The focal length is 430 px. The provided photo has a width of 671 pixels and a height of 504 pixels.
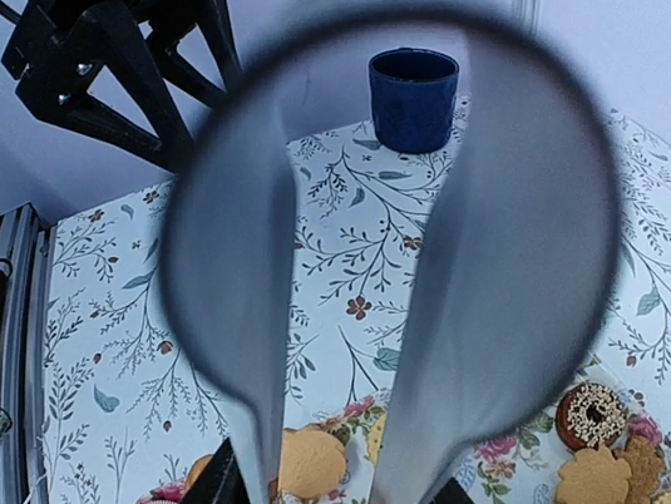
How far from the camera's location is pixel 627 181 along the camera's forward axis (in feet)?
1.230

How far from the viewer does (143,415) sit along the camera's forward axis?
24.9cm

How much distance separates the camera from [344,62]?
0.493m

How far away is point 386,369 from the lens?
10.47 inches

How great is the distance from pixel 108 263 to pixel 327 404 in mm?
236

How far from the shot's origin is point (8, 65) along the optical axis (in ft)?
0.457

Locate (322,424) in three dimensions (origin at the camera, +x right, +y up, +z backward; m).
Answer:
(-0.007, -0.099, -0.231)

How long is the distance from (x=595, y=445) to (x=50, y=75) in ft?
1.071

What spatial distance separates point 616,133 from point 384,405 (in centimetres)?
44.1

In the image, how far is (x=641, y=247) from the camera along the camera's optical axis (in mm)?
314

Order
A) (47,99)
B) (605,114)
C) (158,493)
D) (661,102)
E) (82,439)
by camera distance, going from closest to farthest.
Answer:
(47,99), (158,493), (82,439), (661,102), (605,114)

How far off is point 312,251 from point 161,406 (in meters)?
0.166

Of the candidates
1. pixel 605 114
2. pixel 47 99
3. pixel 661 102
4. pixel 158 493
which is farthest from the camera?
pixel 605 114

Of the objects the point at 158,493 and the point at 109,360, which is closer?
the point at 158,493

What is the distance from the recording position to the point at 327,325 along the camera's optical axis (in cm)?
29.3

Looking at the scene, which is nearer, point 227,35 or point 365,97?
point 227,35

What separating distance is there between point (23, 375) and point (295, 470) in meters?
0.256

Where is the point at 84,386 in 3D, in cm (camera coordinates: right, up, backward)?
(-18.1, -10.0, -26.3)

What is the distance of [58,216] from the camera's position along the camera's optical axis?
453 mm

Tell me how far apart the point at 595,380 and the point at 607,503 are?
0.085m

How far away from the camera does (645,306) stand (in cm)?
27.3

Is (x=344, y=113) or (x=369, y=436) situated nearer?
(x=369, y=436)

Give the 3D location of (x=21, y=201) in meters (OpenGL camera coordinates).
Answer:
(-0.381, 0.058, -0.420)
